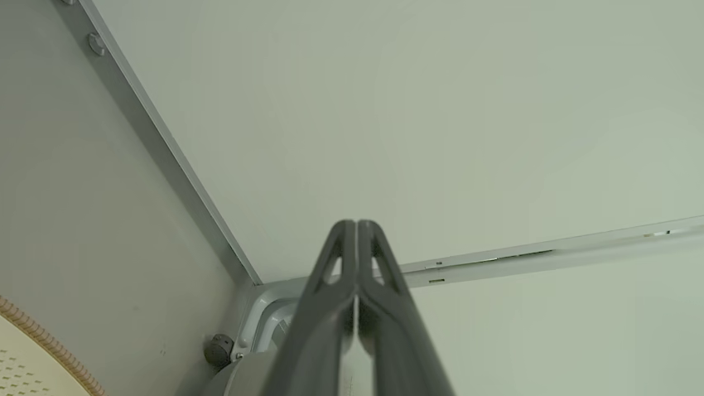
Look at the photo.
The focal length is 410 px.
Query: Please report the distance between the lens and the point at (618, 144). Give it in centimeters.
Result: about 66.8 cm
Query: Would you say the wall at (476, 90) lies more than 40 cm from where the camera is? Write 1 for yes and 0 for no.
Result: 1
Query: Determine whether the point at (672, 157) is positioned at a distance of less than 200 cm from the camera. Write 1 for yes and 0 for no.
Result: 1
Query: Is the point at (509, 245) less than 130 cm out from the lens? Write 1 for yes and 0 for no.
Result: 1
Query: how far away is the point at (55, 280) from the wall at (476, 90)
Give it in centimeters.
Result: about 64.8 cm
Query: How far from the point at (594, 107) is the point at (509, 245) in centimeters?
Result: about 30.2 cm
